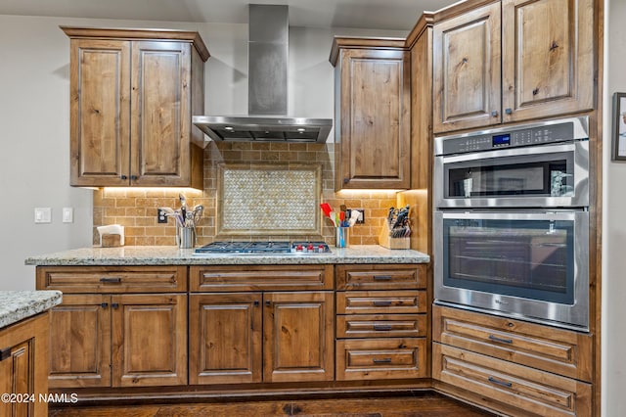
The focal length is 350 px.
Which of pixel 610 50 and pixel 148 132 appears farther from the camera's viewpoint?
pixel 148 132

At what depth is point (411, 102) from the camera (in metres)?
2.61

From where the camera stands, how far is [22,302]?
1.03 metres

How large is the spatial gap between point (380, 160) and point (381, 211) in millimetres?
538

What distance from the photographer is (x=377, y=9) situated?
108 inches

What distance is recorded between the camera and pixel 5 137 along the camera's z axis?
2777mm

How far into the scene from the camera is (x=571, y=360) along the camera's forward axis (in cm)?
184

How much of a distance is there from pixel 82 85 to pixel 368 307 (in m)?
2.49

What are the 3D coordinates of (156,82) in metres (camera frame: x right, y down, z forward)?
(-1.11, -0.90, 2.52)

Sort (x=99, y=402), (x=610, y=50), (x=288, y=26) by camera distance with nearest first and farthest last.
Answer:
1. (x=610, y=50)
2. (x=99, y=402)
3. (x=288, y=26)

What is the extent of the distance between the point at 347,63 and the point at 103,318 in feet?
7.78

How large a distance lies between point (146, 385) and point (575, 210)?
2648mm

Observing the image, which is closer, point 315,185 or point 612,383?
point 612,383

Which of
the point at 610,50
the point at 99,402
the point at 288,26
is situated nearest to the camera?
the point at 610,50

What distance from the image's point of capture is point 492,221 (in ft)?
6.81

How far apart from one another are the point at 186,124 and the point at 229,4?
995 mm

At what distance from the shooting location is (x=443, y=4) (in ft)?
8.82

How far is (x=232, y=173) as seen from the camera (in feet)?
9.60

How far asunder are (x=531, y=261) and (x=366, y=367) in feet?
3.86

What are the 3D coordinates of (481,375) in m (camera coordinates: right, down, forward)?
(1.00, 0.99, 2.10)

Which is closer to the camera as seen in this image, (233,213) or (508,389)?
(508,389)

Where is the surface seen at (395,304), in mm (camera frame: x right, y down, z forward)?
(536, 624, 2289)

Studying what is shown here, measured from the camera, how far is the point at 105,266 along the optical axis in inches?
86.1
